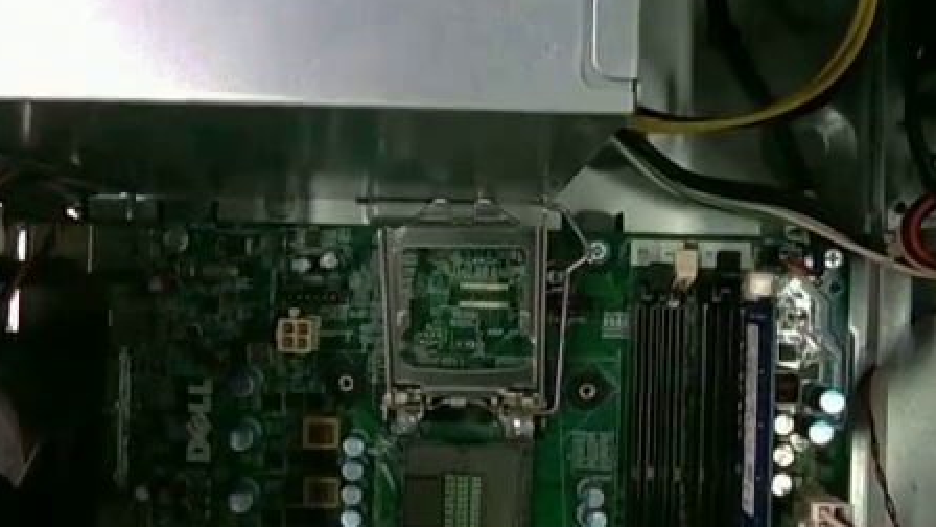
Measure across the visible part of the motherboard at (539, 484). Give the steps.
Physical span ≈ 20.8 cm
Endpoints: (111, 467), (788, 494)
Span in the image = √((788 − 111)² + (494 − 467)²) = 678 px
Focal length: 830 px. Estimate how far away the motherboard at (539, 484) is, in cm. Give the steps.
Distance = focal length × physical span / span in the image = 830 × 20.8 / 678 = 25.5 cm
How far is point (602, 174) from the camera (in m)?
0.267
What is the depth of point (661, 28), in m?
0.267
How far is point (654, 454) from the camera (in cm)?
25.4
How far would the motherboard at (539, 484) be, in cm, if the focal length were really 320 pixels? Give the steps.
Distance = focal length × physical span / span in the image = 320 × 20.8 / 678 = 9.8 cm
